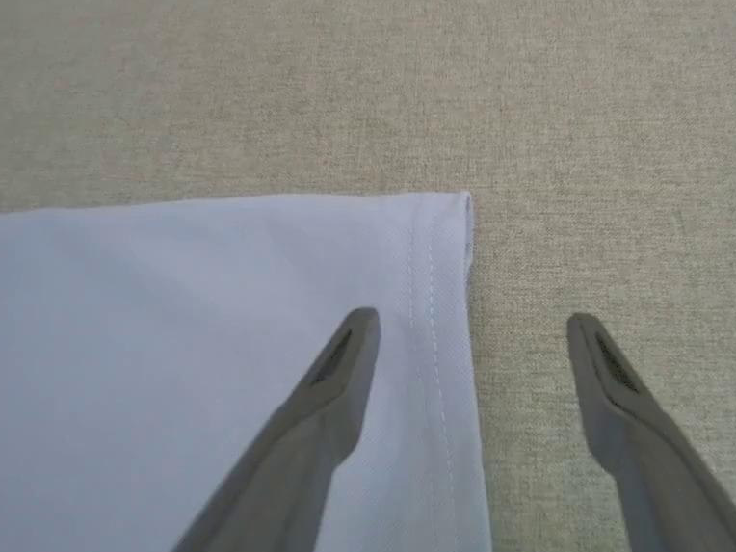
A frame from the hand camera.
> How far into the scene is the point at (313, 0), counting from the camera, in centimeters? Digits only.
21.5
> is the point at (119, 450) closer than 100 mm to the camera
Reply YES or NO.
NO
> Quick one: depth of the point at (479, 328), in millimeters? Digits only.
141
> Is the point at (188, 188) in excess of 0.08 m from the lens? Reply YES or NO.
YES
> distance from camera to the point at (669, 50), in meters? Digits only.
0.161
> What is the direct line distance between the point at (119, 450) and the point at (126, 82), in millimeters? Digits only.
151
